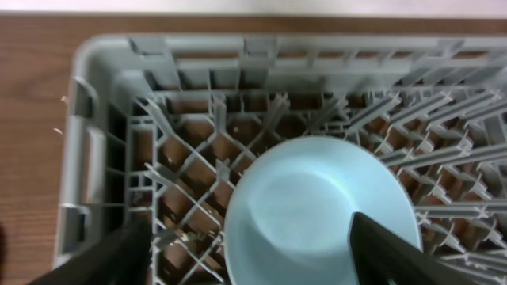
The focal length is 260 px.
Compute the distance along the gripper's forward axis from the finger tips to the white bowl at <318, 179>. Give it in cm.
8.9
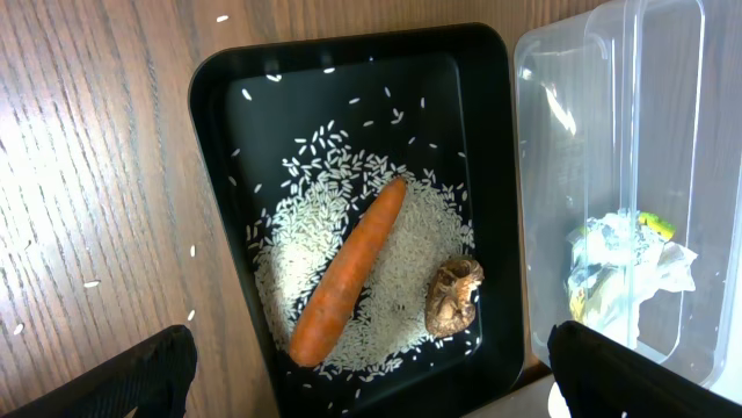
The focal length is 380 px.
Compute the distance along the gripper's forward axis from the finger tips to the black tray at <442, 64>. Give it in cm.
20.5
